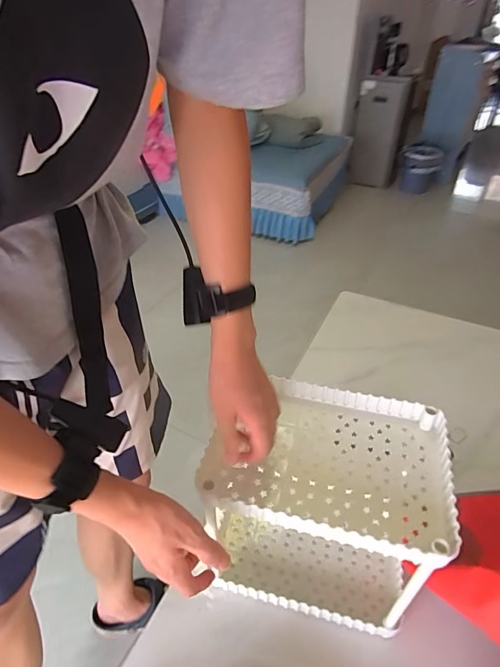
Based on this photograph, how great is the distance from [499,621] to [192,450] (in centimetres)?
106.1

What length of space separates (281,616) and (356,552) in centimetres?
15.0

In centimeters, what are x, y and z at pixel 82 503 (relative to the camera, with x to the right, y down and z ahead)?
(-13.6, 13.8, 33.9)

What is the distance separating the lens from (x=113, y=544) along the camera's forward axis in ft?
2.575

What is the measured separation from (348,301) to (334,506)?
0.863 m

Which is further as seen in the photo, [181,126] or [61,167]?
[181,126]

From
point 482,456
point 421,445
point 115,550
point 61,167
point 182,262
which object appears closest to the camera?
point 61,167

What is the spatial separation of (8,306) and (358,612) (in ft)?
2.004

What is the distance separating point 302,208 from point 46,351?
2216 mm

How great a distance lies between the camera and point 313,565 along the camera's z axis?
0.656 meters

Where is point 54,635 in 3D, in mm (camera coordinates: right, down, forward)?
(-416, 644, 888)

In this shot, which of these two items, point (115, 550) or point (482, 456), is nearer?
point (115, 550)

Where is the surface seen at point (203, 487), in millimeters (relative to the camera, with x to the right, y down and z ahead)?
(-51, 172, 465)

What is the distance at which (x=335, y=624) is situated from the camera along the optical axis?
60.3cm

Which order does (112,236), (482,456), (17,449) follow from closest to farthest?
(17,449)
(112,236)
(482,456)

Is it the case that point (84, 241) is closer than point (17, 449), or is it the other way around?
point (17, 449)

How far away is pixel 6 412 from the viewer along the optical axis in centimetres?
32.3

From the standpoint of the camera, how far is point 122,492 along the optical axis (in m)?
0.362

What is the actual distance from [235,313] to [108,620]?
89.1 cm

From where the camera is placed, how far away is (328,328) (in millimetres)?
1197

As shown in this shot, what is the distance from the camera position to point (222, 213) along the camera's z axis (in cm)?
40.5

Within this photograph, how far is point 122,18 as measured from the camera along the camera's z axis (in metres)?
0.245

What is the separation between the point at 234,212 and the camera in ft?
1.353
